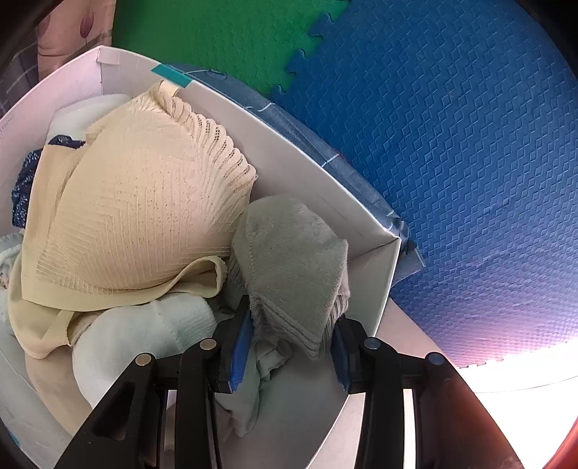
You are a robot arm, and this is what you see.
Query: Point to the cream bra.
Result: 137,216
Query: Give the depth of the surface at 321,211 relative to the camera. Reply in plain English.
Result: The depth at the surface at 321,211 is 14.0 centimetres.
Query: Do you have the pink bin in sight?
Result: no
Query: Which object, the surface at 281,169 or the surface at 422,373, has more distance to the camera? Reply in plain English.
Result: Between the surface at 281,169 and the surface at 422,373, the object deeper in the scene is the surface at 281,169.
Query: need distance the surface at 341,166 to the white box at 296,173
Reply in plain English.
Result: The direct distance between the surface at 341,166 and the white box at 296,173 works out to 22.7 centimetres.
